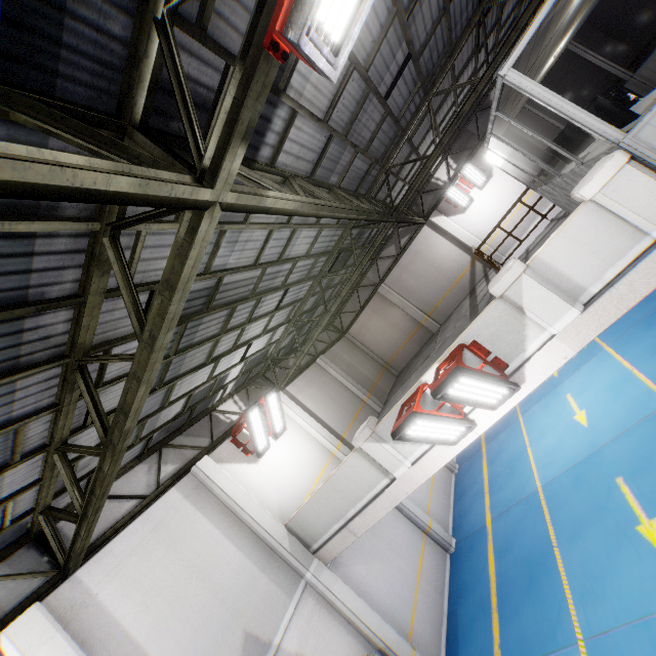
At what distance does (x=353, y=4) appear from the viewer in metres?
2.07

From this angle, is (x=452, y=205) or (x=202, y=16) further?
(x=452, y=205)

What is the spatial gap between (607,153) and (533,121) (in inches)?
467

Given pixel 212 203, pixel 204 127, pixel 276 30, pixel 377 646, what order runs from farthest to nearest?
pixel 377 646 > pixel 204 127 > pixel 212 203 > pixel 276 30

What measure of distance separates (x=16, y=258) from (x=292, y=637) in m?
8.61

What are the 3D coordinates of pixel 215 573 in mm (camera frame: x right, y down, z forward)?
(-2470, 5403, 7219)

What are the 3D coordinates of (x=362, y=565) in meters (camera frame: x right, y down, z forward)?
(0.95, 6.59, 9.11)

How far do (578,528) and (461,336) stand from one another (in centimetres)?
605

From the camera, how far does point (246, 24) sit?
3.25 meters

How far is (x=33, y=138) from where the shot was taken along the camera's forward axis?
246 centimetres

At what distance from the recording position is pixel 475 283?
16.1 metres

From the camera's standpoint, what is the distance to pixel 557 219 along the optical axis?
1047 cm

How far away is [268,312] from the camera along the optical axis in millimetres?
9273

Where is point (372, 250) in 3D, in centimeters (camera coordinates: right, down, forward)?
(135, -234, 991)

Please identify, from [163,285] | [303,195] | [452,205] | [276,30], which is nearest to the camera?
[276,30]

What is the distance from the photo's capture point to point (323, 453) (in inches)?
453

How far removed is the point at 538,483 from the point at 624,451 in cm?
258

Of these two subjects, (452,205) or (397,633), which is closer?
(397,633)

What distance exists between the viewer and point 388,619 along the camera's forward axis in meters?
8.37

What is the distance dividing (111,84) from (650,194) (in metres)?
6.04

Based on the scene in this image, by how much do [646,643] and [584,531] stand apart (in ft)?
7.72

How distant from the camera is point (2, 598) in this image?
5.48 m

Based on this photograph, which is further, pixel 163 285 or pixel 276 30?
pixel 163 285
